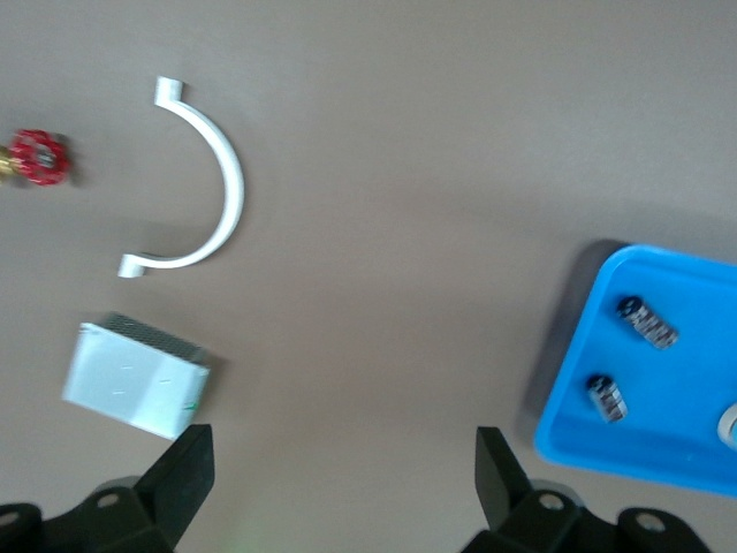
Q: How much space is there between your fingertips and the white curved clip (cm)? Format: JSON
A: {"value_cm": 37.0}
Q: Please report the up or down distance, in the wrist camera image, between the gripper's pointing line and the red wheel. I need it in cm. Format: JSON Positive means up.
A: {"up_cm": 15.5}
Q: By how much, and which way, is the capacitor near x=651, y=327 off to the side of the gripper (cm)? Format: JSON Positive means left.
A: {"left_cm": -30.1}
